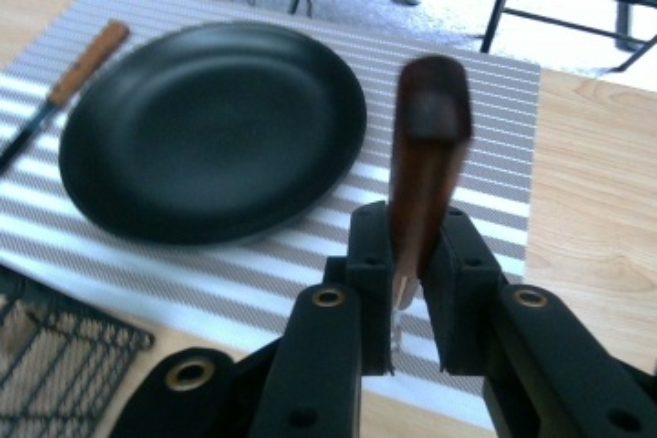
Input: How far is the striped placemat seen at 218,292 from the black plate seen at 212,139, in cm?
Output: roughly 11.8 cm
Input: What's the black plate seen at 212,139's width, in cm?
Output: roughly 20.8 cm
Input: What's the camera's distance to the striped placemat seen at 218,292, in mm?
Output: I'd say 249 mm.
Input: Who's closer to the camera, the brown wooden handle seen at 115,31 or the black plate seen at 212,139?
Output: The black plate is closest.
